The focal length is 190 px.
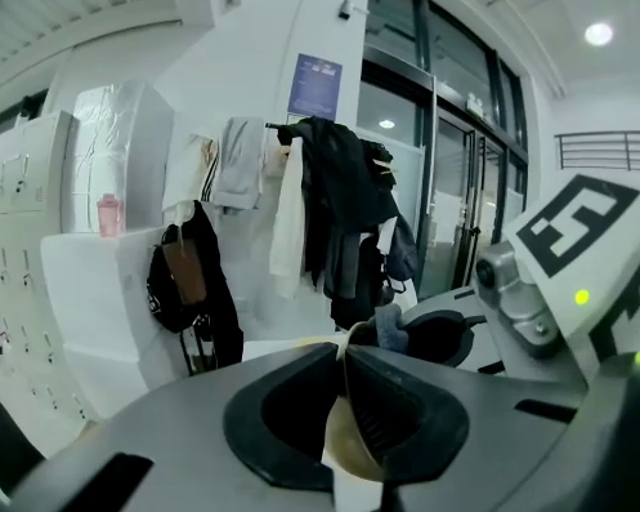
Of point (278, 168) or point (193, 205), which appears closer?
point (193, 205)

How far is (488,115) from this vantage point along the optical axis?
1675mm

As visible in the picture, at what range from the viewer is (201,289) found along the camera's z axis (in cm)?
78.8

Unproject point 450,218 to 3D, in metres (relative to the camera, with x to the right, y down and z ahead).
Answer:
(1.475, -0.423, 1.911)

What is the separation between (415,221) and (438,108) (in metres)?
1.292

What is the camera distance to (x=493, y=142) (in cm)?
185.3

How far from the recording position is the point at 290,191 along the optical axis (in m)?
0.729

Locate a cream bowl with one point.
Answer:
(352, 450)

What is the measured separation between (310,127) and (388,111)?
51.37 inches

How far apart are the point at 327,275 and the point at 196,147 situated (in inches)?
31.99

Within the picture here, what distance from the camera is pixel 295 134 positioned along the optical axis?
774mm

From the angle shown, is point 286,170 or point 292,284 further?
point 292,284

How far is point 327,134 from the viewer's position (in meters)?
0.772

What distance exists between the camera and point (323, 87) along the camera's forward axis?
0.981 m

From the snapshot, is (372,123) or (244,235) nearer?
(244,235)

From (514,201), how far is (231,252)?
13.056 feet

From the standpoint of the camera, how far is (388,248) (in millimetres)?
950

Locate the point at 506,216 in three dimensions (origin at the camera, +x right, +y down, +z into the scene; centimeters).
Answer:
(285.8, -60.3, 219.5)
